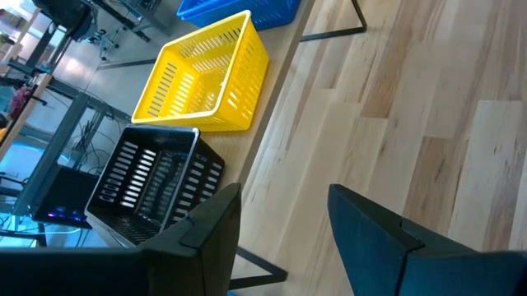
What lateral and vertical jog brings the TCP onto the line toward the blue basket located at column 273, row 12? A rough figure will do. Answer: Left 0 centimeters; up 10 centimeters.
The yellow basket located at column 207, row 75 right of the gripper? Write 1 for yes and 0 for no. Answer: 0
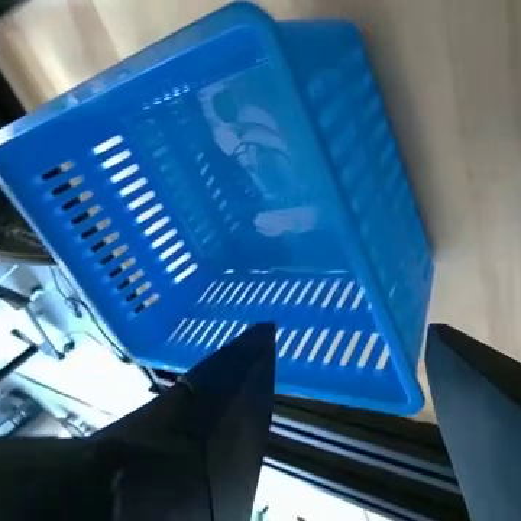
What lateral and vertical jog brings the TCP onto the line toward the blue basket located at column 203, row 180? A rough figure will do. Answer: Left 6 centimeters; up 2 centimeters.
